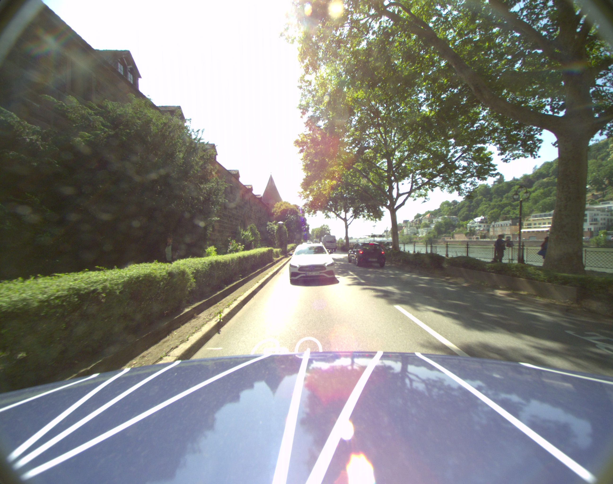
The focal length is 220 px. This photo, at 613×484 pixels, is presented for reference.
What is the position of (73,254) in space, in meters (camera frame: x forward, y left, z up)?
(7.67, 8.33, -0.38)

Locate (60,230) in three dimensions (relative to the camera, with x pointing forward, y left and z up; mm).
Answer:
(6749, 7764, 425)

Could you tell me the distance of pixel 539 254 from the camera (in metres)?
11.0

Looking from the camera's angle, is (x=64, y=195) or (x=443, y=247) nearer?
(x=64, y=195)

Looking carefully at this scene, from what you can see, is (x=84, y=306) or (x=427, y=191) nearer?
(x=84, y=306)

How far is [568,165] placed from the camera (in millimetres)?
6798

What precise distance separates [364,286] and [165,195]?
24.4ft

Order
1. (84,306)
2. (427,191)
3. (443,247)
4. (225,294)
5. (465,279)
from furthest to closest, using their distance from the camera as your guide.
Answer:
(427,191), (443,247), (465,279), (225,294), (84,306)

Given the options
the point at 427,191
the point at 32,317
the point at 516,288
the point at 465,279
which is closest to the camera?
the point at 32,317

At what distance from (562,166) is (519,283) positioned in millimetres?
4325

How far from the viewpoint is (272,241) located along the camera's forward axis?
142 ft

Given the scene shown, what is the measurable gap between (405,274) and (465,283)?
2.98 meters

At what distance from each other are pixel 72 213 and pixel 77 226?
0.54m

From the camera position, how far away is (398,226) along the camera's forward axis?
67.1 feet

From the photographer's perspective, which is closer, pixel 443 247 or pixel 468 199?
pixel 443 247

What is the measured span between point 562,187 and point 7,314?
1218 cm

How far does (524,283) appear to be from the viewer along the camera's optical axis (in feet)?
20.1

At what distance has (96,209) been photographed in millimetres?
6791

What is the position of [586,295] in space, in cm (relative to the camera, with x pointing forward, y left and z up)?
(477, -617, -113)

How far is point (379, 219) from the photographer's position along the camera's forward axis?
43.2m

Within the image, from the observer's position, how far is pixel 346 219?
44.0m

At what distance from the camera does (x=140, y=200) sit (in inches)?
281

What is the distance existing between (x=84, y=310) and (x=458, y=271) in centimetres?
1057
